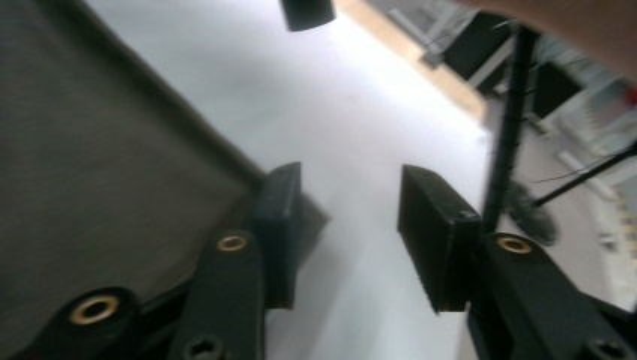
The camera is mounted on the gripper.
How far does the camera sit from the spot at pixel (616, 179)? Reply in plain English.
Answer: The depth of the spot at pixel (616, 179) is 2328 millimetres.
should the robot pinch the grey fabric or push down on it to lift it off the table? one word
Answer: pinch
Find the distance between the spot at pixel (48, 189) and the camera. Reply in plain English.
Answer: From where the picture was taken, the spot at pixel (48, 189) is about 92 millimetres away.
Find the distance between the spot at pixel (15, 222) and the camera. Reply in plain English.
Answer: The range from the camera to the spot at pixel (15, 222) is 84 millimetres.
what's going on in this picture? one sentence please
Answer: a black two-fingered gripper is over a white table with a dark grey cloth lying on the left, and there's a blurry room with a shoe on the floor in the background.
Looking at this photo, is the cloth at (104, 150) farther from the camera than the spot at pixel (322, 171)?
Answer: No
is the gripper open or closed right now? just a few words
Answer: it's open
